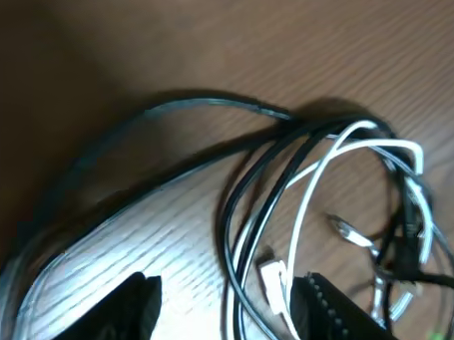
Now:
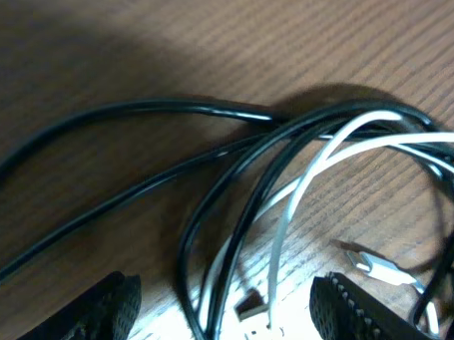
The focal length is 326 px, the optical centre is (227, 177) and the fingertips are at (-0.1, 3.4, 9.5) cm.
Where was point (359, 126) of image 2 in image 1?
[352, 131]
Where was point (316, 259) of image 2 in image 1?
[311, 226]
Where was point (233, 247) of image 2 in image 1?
[262, 217]
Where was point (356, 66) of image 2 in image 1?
[350, 85]
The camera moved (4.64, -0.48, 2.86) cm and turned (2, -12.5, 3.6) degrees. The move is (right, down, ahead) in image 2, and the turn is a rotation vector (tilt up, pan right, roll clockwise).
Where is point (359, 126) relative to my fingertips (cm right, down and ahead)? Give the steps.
Same point in image 1: (352, 131)
Lens distortion: small
Corrected for the turn = (352, 131) rotated by (-2, 12.5, -3.6) degrees = (438, 127)
Shift in x = 438 - 359 = 79 px
Pixels from centre = 438 - 227 = 211 px
Depth = (focal length * move right - pixels from centre * move ahead) / shift = (326 * 4.64 - 211 * 2.86) / 79 = (1512.64 - 603.46) / 79 = 909.18 / 79 = 11.5 cm
Right of the camera = (x - centre x) * depth / focal length = (359 - 227) * 11.5 / 326 = 4.7 cm
Down from the camera = (y - centre y) * depth / focal length = (126 - 177) * 11.5 / 326 = -1.8 cm
Offset = (right, down, depth) - fingertips = (4.7, -1.8, 11.5) - (-0.1, 3.4, 9.5) = (4.8, -5.2, 2.0) cm
Between the fingers? no
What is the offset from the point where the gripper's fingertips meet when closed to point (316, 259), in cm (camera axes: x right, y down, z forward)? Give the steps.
Same point in image 1: (311, 226)
Lens distortion: small
Corrected for the turn = (311, 226) rotated by (-2, 12.5, -3.6) degrees = (397, 234)
Shift in x = 397 - 316 = 81 px
Pixels from centre = 397 - 227 = 170 px
Depth = (focal length * move right - pixels from centre * move ahead) / shift = (326 * 4.64 - 170 * 2.86) / 81 = (1512.64 - 486.2) / 81 = 1026.44 / 81 = 12.7 cm
Right of the camera = (x - centre x) * depth / focal length = (316 - 227) * 12.7 / 326 = 3.5 cm
Down from the camera = (y - centre y) * depth / focal length = (259 - 177) * 12.7 / 326 = 3.2 cm
Offset = (right, down, depth) - fingertips = (3.5, 3.2, 12.7) - (-0.1, 3.4, 9.5) = (3.6, -0.2, 3.2) cm
Between the fingers? no
